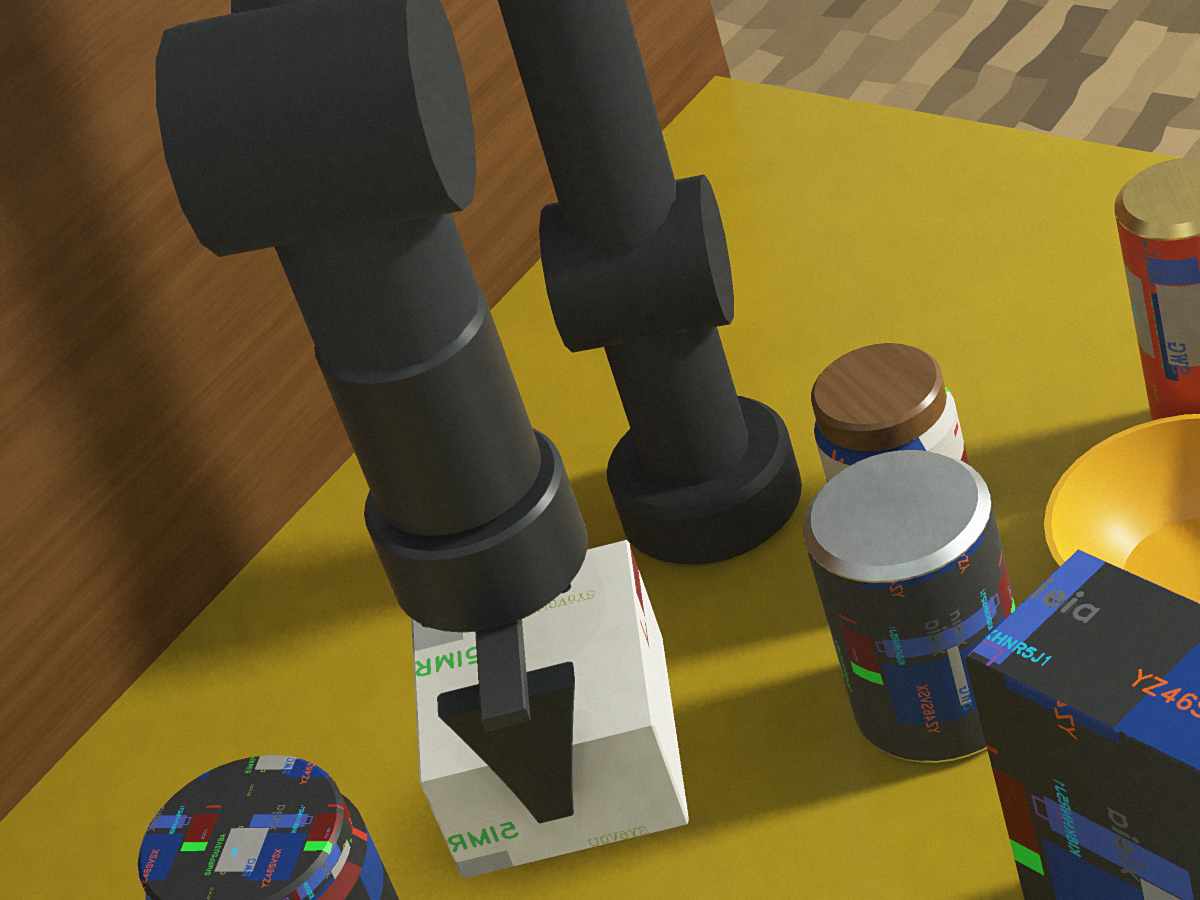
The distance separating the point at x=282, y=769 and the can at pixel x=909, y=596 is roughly 25 centimeters.
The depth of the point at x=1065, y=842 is 102 centimeters.
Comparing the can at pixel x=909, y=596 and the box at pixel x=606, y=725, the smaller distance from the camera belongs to the box.
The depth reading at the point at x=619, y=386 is 127 centimeters.
